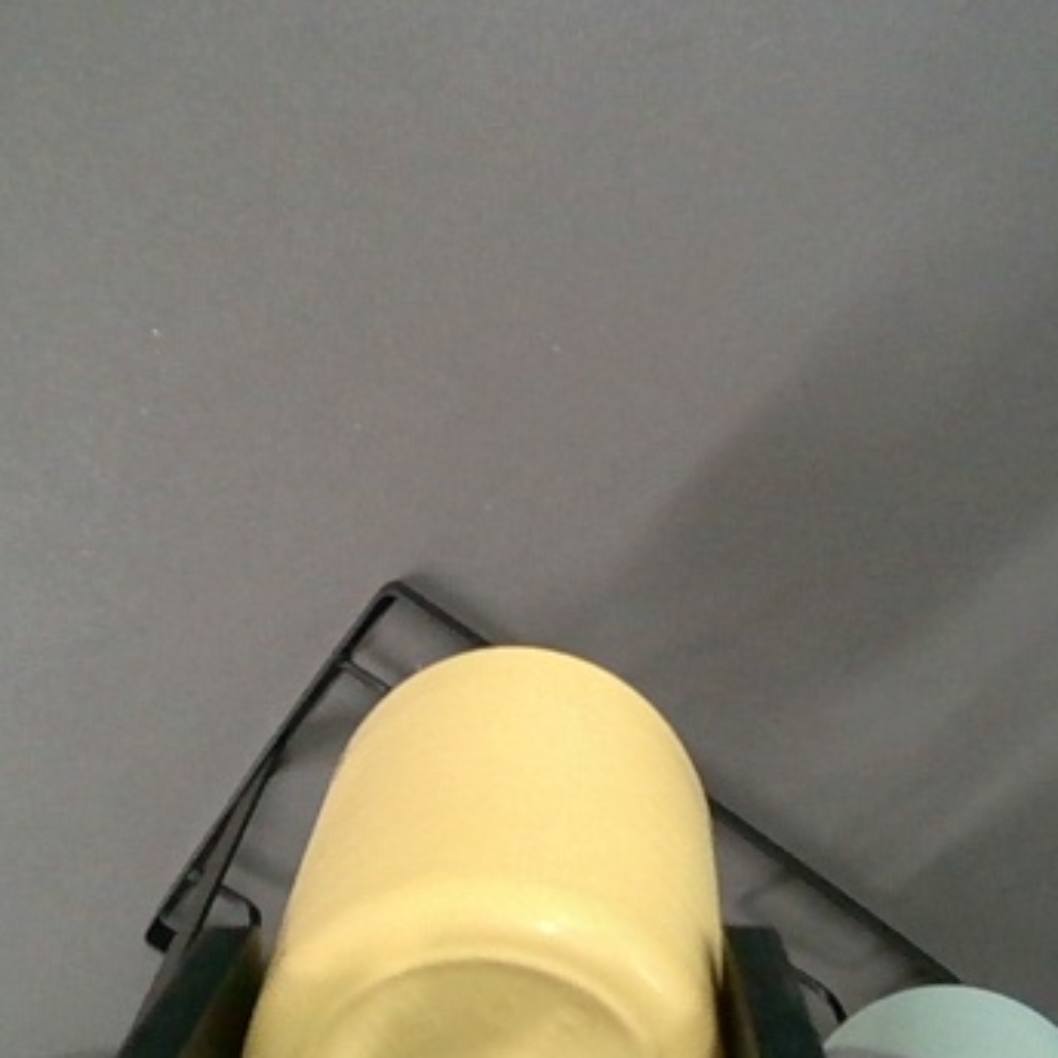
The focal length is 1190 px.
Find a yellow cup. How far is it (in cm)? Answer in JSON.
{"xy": [502, 788], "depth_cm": 15.5}
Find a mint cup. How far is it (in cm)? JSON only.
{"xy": [951, 1044], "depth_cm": 27.7}
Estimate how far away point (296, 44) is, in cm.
31.0
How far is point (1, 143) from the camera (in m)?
0.311
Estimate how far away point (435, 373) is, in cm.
33.0
